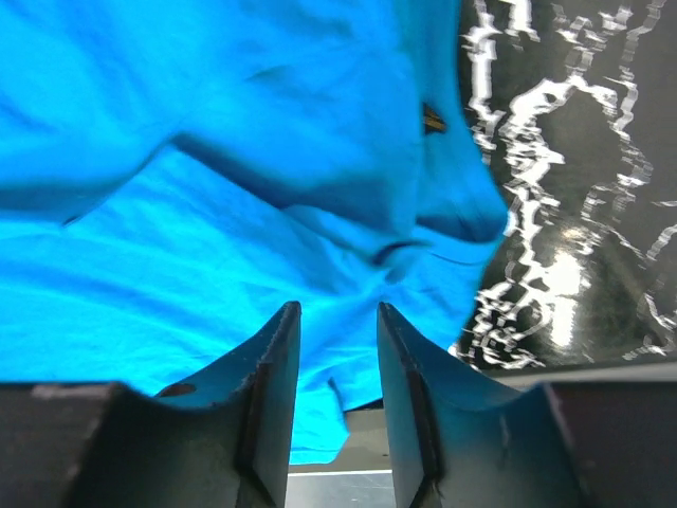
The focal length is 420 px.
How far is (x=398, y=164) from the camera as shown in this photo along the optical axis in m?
0.201

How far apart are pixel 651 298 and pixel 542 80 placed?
171mm

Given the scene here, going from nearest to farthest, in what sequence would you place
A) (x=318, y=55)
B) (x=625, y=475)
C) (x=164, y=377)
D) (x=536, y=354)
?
(x=625, y=475) < (x=318, y=55) < (x=536, y=354) < (x=164, y=377)

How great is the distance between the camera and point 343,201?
216mm

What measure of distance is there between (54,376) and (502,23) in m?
0.423

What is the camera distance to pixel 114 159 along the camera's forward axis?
0.210 metres

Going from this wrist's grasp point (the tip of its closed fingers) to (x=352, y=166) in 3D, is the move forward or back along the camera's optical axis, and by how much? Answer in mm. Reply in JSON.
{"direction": "forward", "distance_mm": 54}

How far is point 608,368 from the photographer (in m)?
0.310

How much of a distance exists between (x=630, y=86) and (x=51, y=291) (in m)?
0.360

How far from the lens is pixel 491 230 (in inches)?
8.86

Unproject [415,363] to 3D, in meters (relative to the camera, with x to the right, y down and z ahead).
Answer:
(0.016, 0.023, 0.092)

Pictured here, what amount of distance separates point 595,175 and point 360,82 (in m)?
0.129

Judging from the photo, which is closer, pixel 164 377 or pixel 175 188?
pixel 175 188

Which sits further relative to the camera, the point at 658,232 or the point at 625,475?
the point at 658,232

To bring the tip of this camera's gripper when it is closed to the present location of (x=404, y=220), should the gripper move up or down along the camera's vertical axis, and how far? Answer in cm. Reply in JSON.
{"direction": "up", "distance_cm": 4.0}

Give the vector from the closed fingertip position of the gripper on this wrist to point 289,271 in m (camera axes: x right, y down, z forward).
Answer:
(-0.030, -0.012, 0.101)

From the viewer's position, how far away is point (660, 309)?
0.266m

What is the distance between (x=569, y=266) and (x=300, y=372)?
187 mm

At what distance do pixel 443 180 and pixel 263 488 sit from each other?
0.164 metres

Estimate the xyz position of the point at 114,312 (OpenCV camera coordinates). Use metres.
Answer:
(-0.164, 0.039, 0.296)

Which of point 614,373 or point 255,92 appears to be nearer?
point 255,92

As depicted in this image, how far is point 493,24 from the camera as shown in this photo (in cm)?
16.7

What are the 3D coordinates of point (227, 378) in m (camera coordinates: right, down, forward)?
(-0.023, 0.024, 0.082)

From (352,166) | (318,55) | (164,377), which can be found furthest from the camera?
(164,377)

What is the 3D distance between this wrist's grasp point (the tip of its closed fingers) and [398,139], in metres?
0.090

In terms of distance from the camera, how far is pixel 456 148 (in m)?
0.197

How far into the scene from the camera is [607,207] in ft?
0.720
